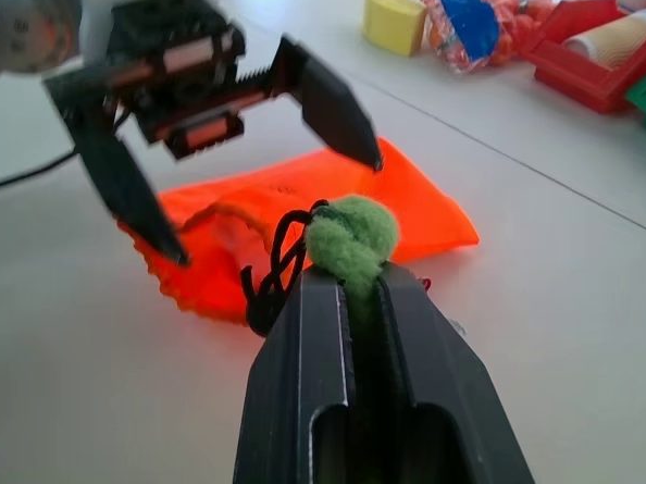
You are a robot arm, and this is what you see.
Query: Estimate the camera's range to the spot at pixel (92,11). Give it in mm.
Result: 161 millimeters.
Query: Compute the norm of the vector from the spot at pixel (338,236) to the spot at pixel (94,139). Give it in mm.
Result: 105 millimeters.
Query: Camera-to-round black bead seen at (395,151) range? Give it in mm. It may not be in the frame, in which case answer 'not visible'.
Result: not visible
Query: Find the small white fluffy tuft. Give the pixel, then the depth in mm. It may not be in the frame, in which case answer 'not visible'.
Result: not visible
